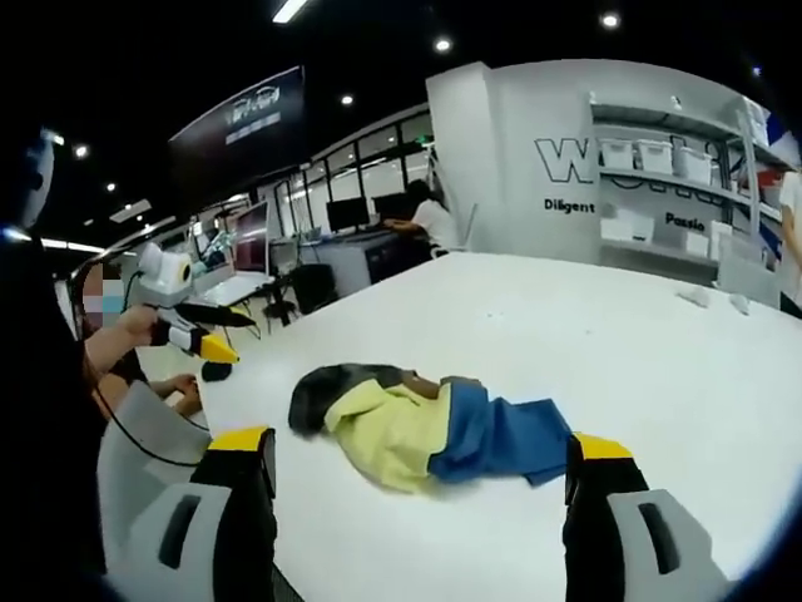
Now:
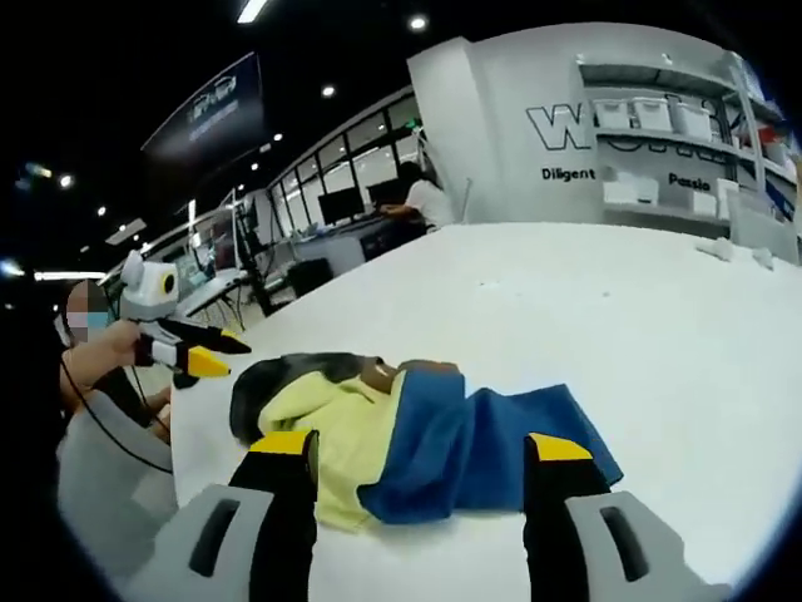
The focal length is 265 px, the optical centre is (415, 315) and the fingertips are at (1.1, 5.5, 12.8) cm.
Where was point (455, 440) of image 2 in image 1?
[485, 429]
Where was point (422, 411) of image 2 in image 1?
[466, 410]
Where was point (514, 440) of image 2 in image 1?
[520, 432]
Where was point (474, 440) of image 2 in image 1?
[495, 430]
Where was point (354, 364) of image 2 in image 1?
[395, 375]
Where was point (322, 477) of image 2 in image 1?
[395, 452]
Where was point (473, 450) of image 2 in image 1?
[494, 436]
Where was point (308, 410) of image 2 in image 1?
[369, 408]
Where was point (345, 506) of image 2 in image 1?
[410, 471]
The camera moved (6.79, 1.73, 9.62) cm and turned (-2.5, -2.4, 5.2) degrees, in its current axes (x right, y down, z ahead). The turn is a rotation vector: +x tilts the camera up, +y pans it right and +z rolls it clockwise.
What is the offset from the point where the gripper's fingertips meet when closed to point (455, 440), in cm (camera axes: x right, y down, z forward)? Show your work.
Same point in image 1: (485, 429)
Lens distortion: too large to triangulate
Estimated depth ≈ 16.0 cm
Right of the camera ≈ 2.6 cm
Down from the camera ≈ 8.3 cm
Offset = (right, down, depth) - fingertips = (2.6, 8.3, 16.0) - (1.1, 5.5, 12.8) = (1.5, 2.8, 3.2) cm
Between the fingers? no
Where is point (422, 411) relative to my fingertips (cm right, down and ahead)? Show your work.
Same point in image 1: (466, 410)
Lens distortion: small
With the camera's turn undone = (466, 410) rotated by (2.5, 2.4, -5.2) degrees = (485, 393)
Parallax in x = 485 - 422 = 63 px
Pixels from centre = 485 - 415 = 70 px
Depth = (focal length · move right - pixels from centre · move ahead) / parallax = (265 · 6.79 - 70 · 9.62) / 63 = (1799.35 - 673.4) / 63 = 1125.95 / 63 = 17.9 cm
Right of the camera ≈ 0.5 cm
Down from the camera ≈ 6.9 cm
Offset = (right, down, depth) - fingertips = (0.5, 6.9, 17.9) - (1.1, 5.5, 12.8) = (-0.6, 1.4, 5.1) cm
Between the fingers? no
